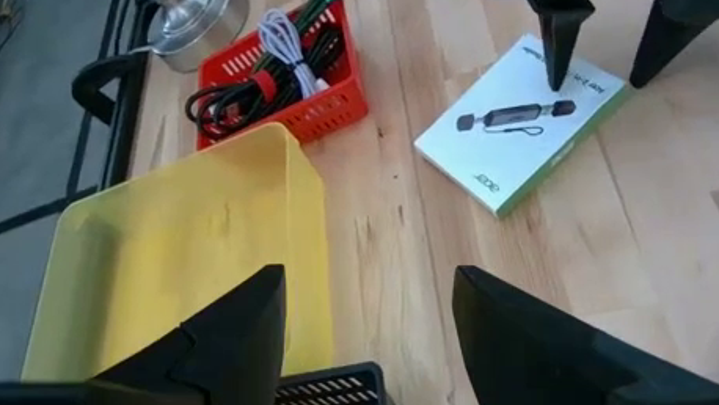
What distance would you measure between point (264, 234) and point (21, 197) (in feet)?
8.021

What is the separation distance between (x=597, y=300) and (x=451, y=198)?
114 millimetres

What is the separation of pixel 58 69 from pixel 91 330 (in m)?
2.841

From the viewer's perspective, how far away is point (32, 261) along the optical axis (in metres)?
2.048

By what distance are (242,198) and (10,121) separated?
117.78 inches

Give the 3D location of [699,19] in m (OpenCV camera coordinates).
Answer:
(0.159, -0.086, 0.246)

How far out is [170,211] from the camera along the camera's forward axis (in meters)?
0.467

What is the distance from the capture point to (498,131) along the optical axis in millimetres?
352

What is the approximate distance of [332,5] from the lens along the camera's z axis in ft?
1.425

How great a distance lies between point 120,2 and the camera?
2.762 metres

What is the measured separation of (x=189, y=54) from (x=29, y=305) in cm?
185.9

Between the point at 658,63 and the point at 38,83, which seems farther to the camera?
the point at 38,83

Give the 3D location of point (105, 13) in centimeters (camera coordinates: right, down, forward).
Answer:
(-143.9, -107.4, 277.6)

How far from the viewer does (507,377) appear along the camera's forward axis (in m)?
0.083

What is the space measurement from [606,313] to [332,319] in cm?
17.6

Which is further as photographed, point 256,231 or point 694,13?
point 256,231

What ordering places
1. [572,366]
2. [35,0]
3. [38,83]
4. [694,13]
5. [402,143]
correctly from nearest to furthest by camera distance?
[572,366]
[694,13]
[402,143]
[38,83]
[35,0]

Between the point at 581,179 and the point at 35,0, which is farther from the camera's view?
the point at 35,0

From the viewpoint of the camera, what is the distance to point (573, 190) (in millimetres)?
331

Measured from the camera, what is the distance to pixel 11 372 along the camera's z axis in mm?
1803

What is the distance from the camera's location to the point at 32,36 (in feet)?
10.241

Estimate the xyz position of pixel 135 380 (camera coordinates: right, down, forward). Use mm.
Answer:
(-27, 21, 58)

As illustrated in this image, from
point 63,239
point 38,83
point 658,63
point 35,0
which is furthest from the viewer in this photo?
point 35,0
